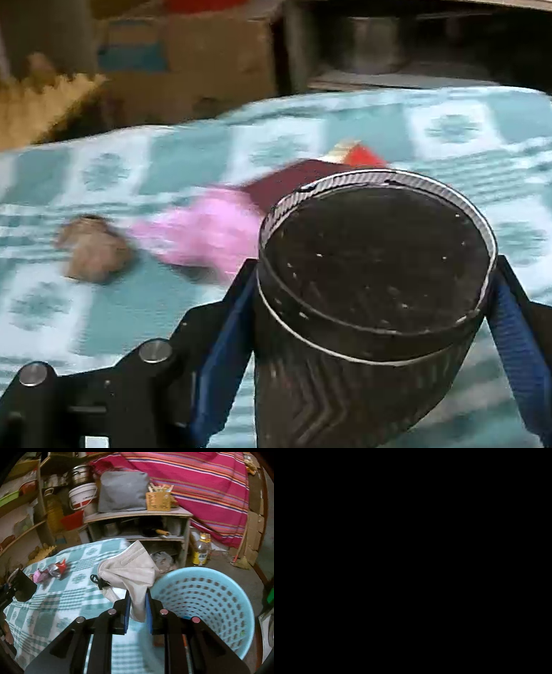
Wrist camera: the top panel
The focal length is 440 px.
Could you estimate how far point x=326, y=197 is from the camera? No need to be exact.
11 centimetres.
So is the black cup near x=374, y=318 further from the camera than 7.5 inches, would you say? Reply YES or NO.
NO
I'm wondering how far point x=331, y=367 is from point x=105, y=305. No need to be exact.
I get 22 centimetres.
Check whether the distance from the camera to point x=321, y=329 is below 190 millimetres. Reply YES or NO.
YES
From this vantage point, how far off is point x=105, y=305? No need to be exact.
27 centimetres, roughly.
